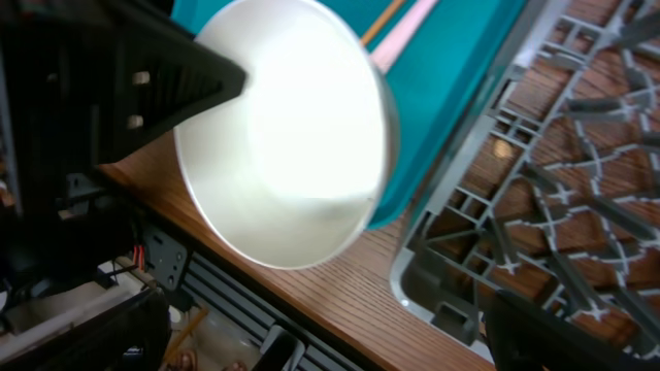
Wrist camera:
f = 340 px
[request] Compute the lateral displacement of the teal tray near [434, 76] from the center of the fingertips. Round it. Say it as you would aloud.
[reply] Right nine centimetres
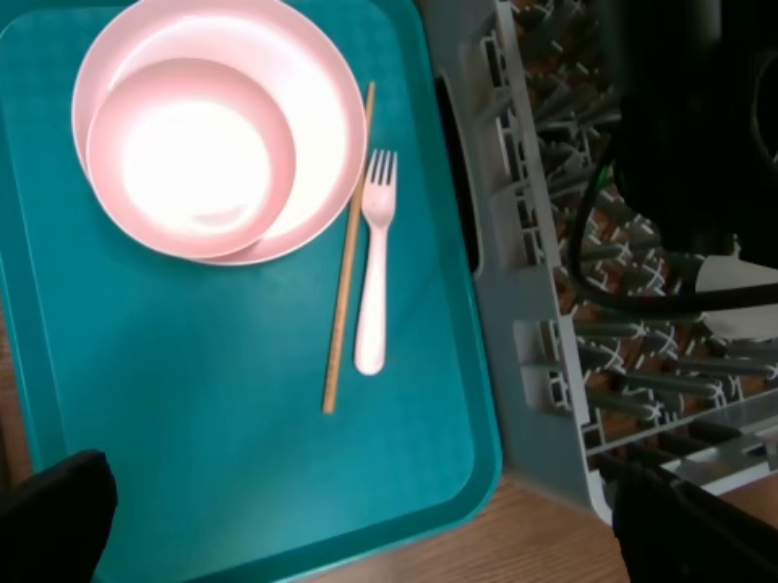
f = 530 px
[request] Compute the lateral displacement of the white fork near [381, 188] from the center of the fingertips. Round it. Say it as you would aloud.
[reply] Right one centimetre
